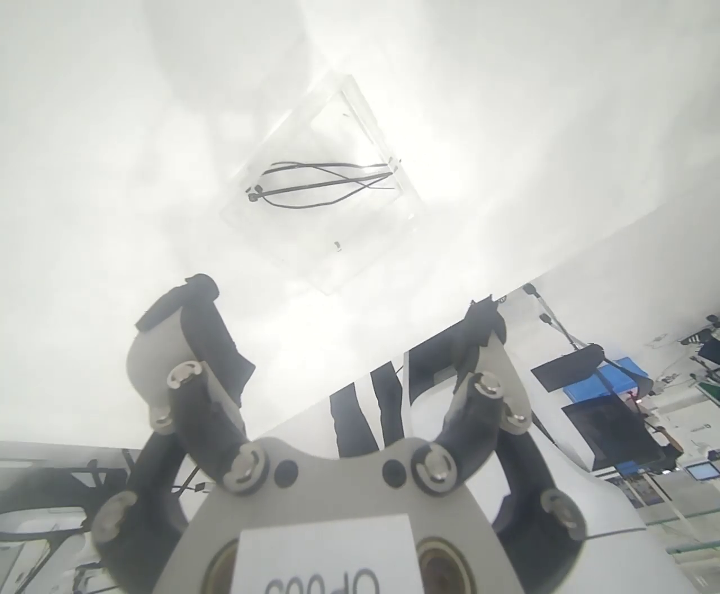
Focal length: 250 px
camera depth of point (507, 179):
20.1 centimeters
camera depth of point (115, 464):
209.0 centimeters
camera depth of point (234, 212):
17.8 centimeters
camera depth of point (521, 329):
183.9 centimeters
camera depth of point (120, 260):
18.6 centimeters
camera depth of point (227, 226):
18.5 centimeters
